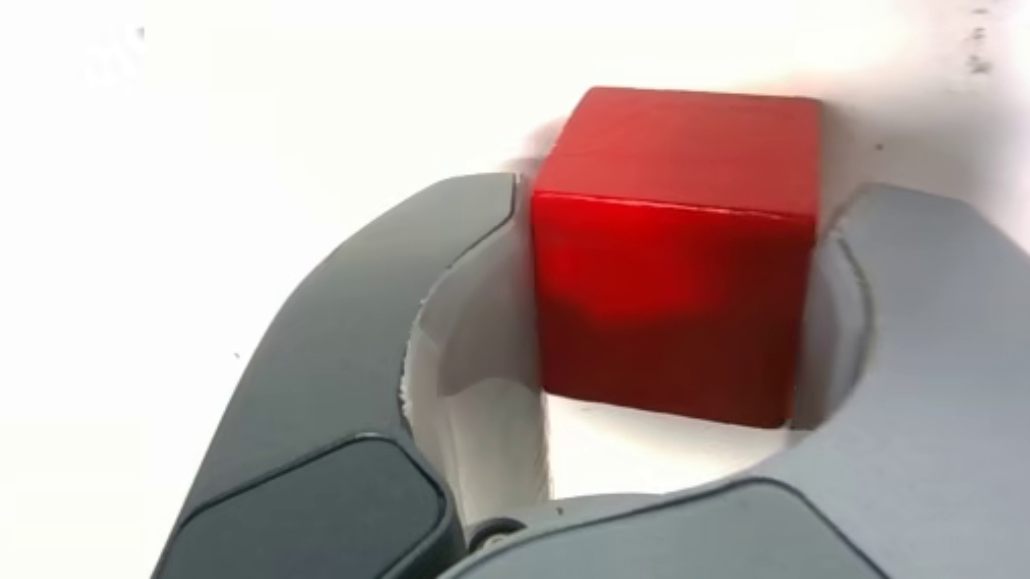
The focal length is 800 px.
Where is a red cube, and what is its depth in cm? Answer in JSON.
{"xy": [679, 256], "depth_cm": 10.7}
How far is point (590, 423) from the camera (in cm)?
19.6
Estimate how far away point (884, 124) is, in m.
0.134
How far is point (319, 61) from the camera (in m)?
0.158
